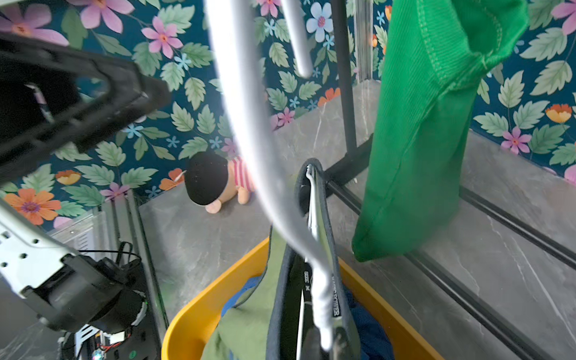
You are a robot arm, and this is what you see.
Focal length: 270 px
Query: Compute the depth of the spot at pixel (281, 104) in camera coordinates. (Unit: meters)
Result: I'd estimate 0.819 meters.
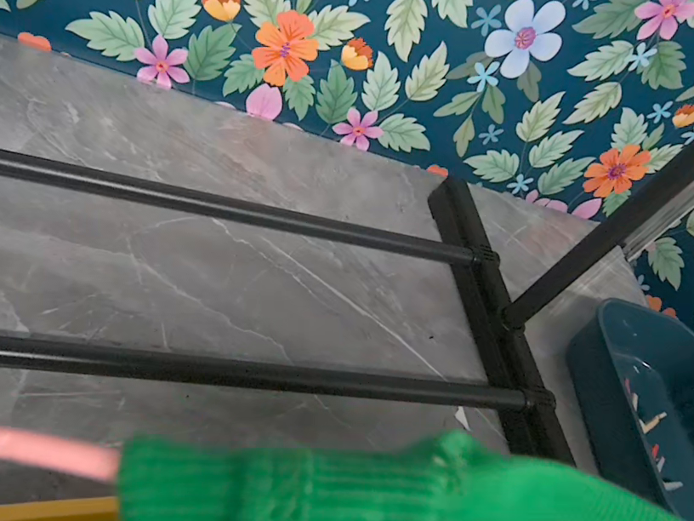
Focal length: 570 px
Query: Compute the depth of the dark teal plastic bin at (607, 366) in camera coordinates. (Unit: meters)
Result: I'd estimate 0.581 meters.
